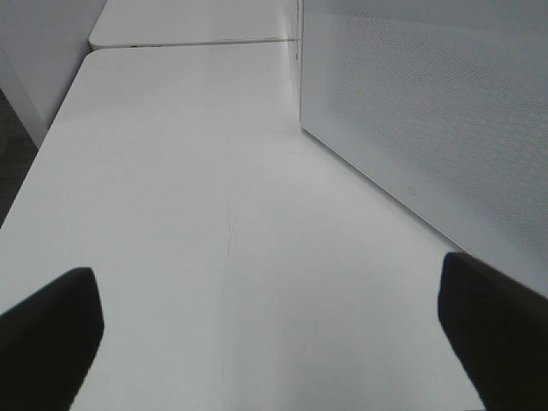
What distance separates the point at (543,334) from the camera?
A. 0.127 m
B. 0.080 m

B.

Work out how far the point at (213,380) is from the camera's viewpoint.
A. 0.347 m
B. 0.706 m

A.

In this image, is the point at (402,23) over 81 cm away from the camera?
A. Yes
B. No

B.

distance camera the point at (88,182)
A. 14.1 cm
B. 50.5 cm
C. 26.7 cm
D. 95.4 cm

B.

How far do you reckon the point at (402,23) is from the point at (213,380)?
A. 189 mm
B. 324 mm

B.

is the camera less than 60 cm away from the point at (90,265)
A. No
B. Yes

B.

